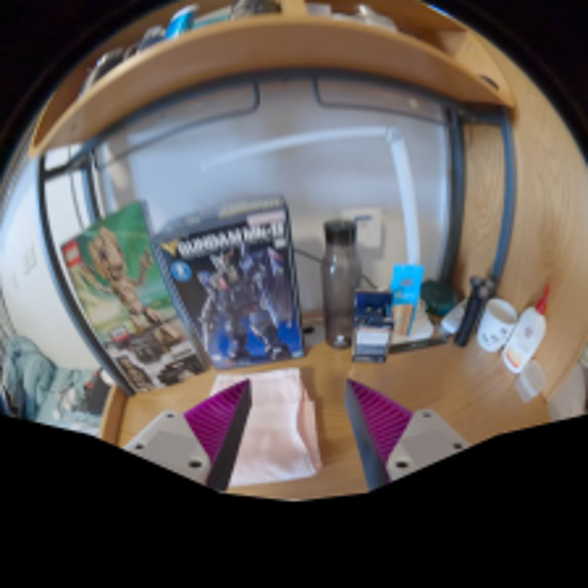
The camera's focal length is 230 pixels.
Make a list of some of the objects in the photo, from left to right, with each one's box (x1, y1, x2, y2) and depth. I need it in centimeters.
- Gundam model kit box: [60, 202, 205, 391], 30.1 cm
- wooden shelf: [105, 341, 549, 499], 31.8 cm
- Gundam model kit box: [155, 197, 304, 368], 31.9 cm
- white desk lamp: [200, 126, 420, 265], 27.8 cm
- pink folded cloth: [210, 368, 323, 486], 29.0 cm
- dark transparent water bottle: [323, 220, 362, 349], 38.5 cm
- blue package: [391, 265, 425, 336], 37.1 cm
- black handheld tool: [454, 276, 496, 346], 32.4 cm

